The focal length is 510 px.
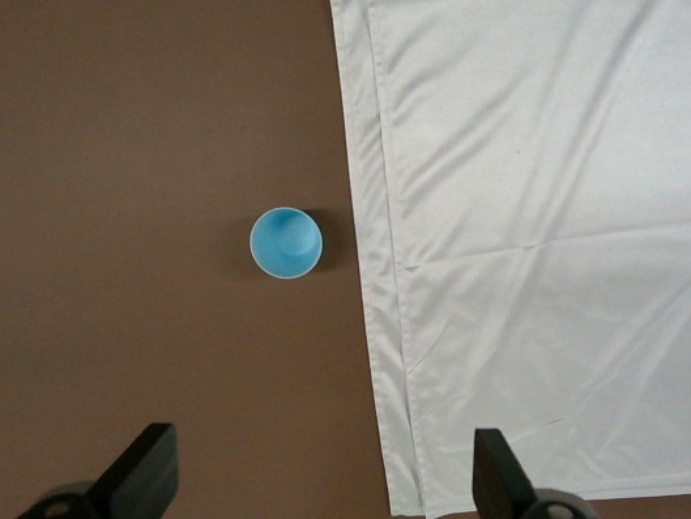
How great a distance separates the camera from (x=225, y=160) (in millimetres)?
608

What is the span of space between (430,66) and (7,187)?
1.733 ft

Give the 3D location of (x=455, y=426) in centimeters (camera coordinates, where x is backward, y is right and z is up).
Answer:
(-65.2, 14.2, -21.7)

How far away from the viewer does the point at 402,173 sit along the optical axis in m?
0.60

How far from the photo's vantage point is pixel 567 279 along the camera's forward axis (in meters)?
0.62

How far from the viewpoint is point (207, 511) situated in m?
0.68

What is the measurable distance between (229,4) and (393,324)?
42.4cm

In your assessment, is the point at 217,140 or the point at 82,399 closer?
the point at 217,140

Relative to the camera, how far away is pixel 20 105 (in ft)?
1.98

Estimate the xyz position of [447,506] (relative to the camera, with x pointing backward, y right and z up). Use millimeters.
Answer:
(-669, 136, -330)

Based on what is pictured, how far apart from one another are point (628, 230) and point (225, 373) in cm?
53.2

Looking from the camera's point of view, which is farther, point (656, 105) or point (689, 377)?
point (689, 377)

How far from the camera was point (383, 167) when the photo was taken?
0.60 m

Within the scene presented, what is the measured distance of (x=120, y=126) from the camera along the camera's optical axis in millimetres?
604

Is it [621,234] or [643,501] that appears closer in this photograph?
[621,234]

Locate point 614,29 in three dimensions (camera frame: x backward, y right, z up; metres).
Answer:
(-0.569, 0.309, 0.265)

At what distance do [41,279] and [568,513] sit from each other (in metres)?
0.68

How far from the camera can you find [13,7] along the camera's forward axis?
1.923 feet

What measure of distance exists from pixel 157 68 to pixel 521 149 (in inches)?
17.25

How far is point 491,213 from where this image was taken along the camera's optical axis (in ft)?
1.99

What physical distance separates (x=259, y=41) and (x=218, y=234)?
23.2cm
